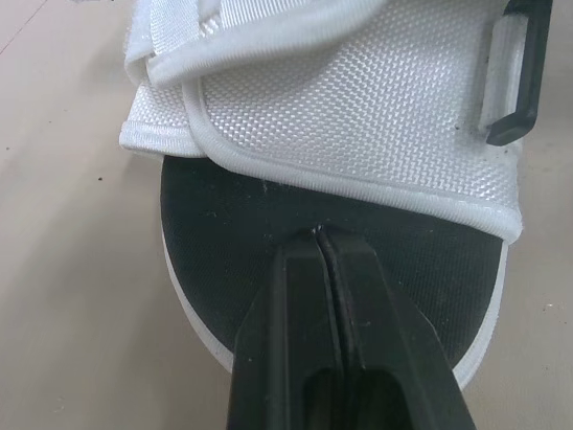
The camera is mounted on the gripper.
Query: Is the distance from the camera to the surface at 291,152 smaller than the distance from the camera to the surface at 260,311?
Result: no
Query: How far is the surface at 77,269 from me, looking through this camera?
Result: roughly 13.4 cm
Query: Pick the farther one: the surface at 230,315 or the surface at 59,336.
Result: the surface at 59,336
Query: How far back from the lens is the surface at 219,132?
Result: roughly 9.9 cm
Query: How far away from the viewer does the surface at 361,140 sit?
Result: roughly 9.5 cm
